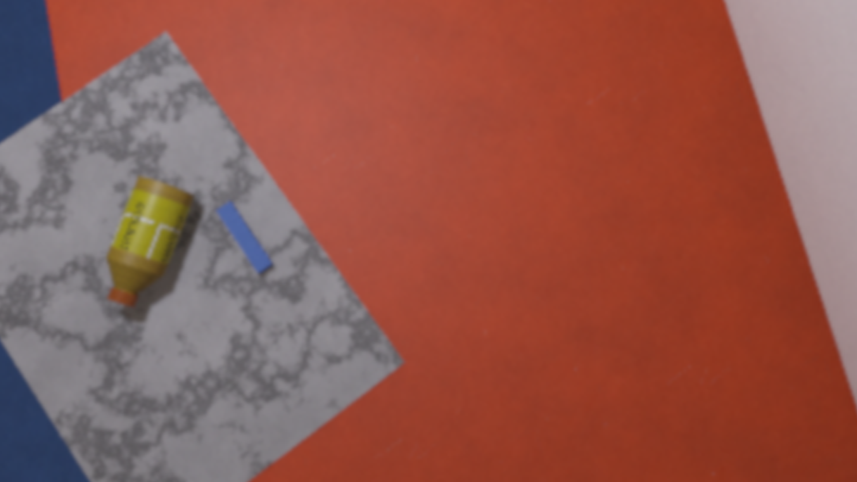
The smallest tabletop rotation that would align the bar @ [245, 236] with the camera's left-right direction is 55°.
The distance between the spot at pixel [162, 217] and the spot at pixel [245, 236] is 0.091 m.
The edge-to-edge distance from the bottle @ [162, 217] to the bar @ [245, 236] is 0.027 m.
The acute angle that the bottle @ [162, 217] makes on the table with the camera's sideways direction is 72°.
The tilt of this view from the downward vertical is 8°.
